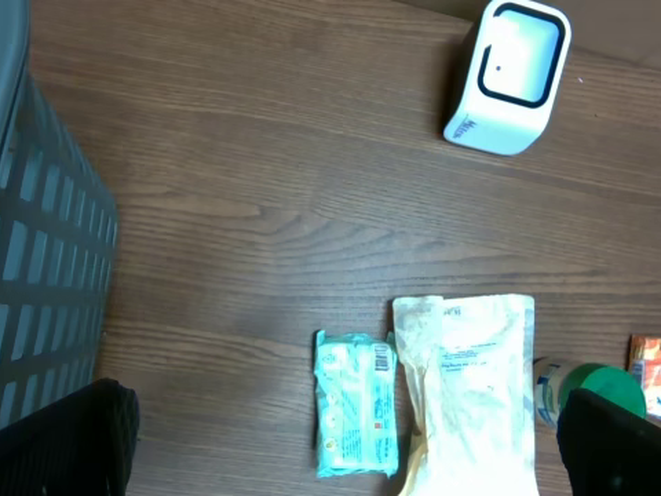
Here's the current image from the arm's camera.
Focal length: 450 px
Q1. Would the gripper have to move left or right to meet the white barcode scanner? Use a full sentence.
A1. Measured against the claw, the white barcode scanner lies right.

Q2. Would the gripper have to move left or right to meet the teal packet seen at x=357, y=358? Use a full sentence.
A2. Measured against the claw, the teal packet lies right.

Q3. Would the gripper have to move left or right to meet the grey basket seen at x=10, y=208? Use a full sentence.
A3. Measured against the claw, the grey basket lies left.

Q4. The white barcode scanner is how far from the camera? Use a full sentence.
A4. Measured from the camera, the white barcode scanner is 41.4 cm away.

